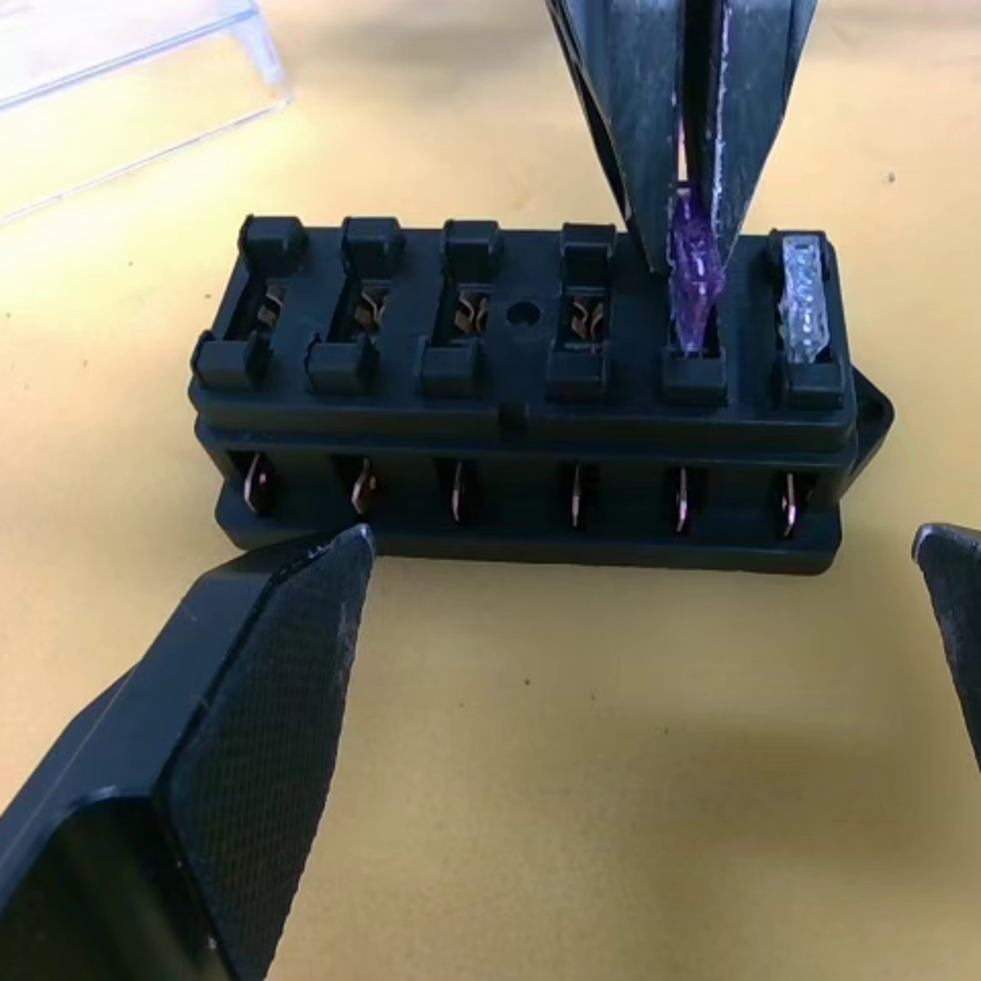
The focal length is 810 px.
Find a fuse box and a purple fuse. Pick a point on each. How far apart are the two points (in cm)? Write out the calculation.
Fuse box: pixel (528, 401), depth ≈ 10.4 cm
Purple fuse: pixel (693, 254), depth ≈ 10.0 cm
Offset in the image plane ≈ 2.7 cm
Depth offset = 10.4 − 10.0 = 0.4 cm
Total distance = √(offset in the image plane² + depth offset²) = √(2.7² + 0.4²) = 2.7 cm
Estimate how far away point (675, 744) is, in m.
0.11
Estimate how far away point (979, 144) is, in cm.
16.9
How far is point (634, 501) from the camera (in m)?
0.12
